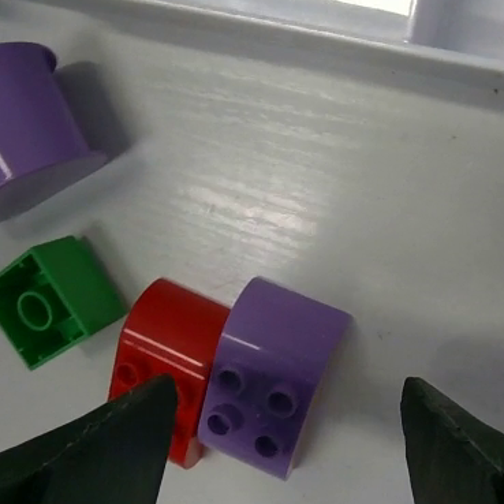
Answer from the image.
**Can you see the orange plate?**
no

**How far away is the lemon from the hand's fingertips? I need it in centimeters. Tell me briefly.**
I can't find the lemon in this picture.

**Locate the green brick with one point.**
(49,299)

